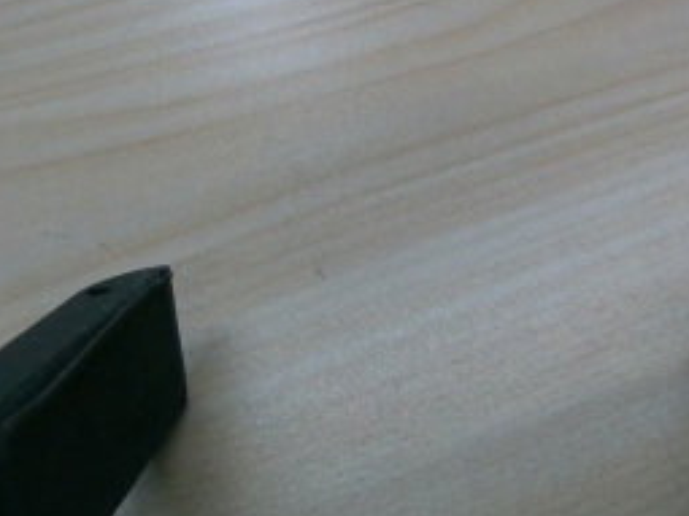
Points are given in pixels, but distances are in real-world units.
Q: how far away is the point at 371,493 from the point at 457,47
Round it.
A: 0.11 metres
Q: Find out if the point at 574,133 is farther than 0.29 metres from the camera
Return a boolean.
A: false
Q: How far away from the viewer does the point at 457,47 sit? Round it.
A: 0.15 metres
Q: Need depth of the point at 9,244 from the camera. Round it.
A: 0.14 metres
Q: Let me know the depth of the point at 463,166. Round it.
A: 0.13 metres
Q: the depth at the point at 371,493? Round it.
A: 0.11 metres
Q: Estimate depth: the point at 90,109. Round it.
A: 0.15 metres
Q: If I'm looking through this camera, how far away is the point at 571,395? Round it.
A: 0.11 metres
